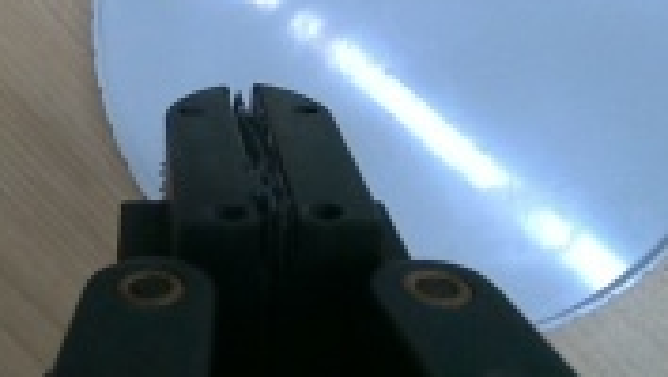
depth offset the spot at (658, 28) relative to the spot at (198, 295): 6 inches
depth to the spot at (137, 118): 8 inches
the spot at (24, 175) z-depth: 8 inches
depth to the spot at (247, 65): 8 inches
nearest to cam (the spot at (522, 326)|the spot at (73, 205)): the spot at (522, 326)
